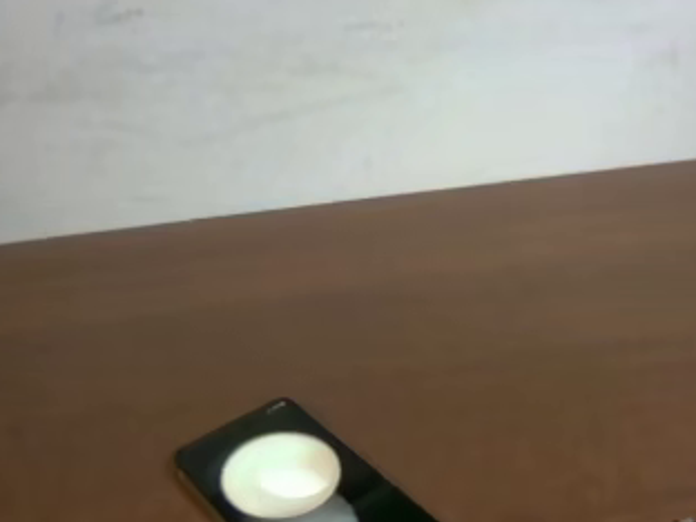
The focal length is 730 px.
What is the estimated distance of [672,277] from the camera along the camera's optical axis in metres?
0.492

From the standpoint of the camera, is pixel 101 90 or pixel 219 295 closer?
pixel 219 295

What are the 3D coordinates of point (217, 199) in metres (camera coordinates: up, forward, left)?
(0.052, 0.621, 0.112)

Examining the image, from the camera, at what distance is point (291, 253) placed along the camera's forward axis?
56.1cm

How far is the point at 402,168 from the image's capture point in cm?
63.4

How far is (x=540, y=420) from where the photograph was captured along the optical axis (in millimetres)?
372

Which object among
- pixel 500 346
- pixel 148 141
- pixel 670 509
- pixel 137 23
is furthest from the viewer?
pixel 148 141

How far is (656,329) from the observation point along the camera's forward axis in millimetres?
439

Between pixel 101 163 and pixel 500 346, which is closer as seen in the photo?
pixel 500 346

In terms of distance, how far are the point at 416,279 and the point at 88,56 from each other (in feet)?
0.984

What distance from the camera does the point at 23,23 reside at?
1.757 feet

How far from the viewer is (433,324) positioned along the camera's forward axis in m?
0.459

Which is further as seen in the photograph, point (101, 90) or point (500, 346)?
point (101, 90)

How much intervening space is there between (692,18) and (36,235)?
578 millimetres

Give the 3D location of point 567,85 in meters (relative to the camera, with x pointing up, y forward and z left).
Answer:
(0.147, 0.624, -0.185)

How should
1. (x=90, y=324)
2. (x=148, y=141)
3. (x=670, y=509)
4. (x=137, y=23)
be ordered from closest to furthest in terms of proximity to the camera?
(x=670, y=509) < (x=90, y=324) < (x=137, y=23) < (x=148, y=141)

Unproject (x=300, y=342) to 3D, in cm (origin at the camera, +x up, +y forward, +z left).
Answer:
(-5.1, 45.0, 3.0)

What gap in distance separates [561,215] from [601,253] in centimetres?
6.7

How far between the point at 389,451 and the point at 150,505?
0.118 m

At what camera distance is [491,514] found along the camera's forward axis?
12.53 inches

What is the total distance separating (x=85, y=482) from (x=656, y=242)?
16.66 inches

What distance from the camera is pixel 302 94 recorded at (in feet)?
1.942

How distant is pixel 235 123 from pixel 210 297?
0.163 metres
